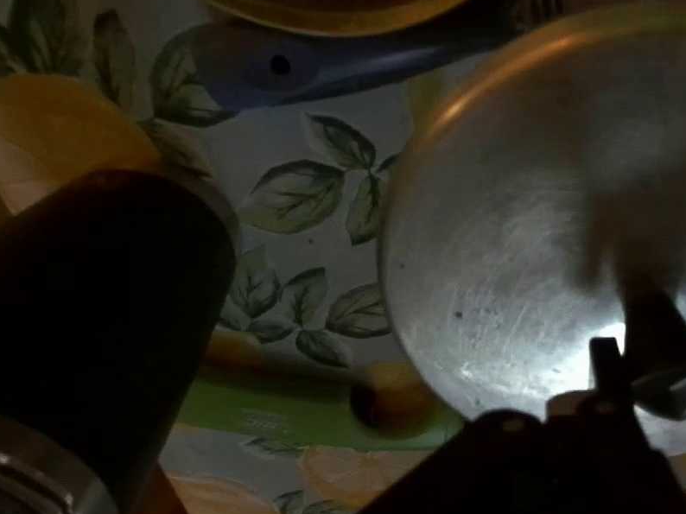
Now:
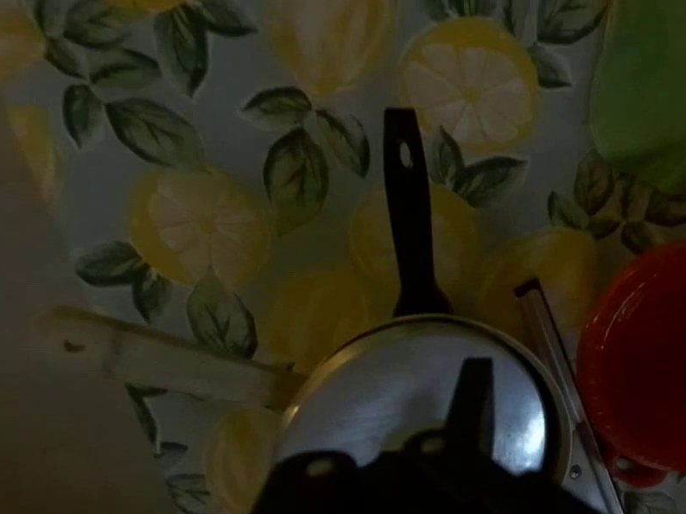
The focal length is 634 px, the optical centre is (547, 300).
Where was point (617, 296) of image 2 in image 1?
out of view
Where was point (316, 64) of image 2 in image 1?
out of view
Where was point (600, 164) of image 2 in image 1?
out of view
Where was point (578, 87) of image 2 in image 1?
out of view
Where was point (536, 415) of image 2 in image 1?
out of view
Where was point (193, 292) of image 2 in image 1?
out of view
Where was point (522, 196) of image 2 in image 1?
out of view
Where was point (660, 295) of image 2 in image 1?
out of view
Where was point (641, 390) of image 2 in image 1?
out of view
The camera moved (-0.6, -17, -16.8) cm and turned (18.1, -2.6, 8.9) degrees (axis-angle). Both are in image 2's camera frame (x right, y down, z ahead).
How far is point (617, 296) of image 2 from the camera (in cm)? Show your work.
In image 1: out of view, so can't triangulate
Depth by eye ≈ 36.4 cm
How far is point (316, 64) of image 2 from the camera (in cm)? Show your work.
In image 1: out of view, so can't triangulate
Depth by eye ≈ 35.2 cm
